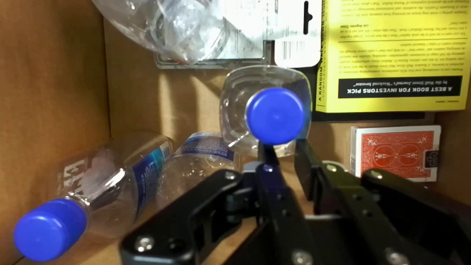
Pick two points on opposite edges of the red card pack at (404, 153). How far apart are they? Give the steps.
True size ≈ 9.4 cm
Edge pixels: (350, 153), (438, 153)
Apparent size = 438 − 350 = 88 px
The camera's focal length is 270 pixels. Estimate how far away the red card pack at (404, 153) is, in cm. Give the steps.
Depth = focal length × true size / apparent size = 270 × 9.4 / 88 = 28.8 cm
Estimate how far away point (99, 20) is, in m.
0.30
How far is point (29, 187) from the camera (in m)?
0.20
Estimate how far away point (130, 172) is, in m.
0.21
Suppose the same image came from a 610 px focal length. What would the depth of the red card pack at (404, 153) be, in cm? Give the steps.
Depth = focal length × true size / apparent size = 610 × 9.4 / 88 = 65.2 cm
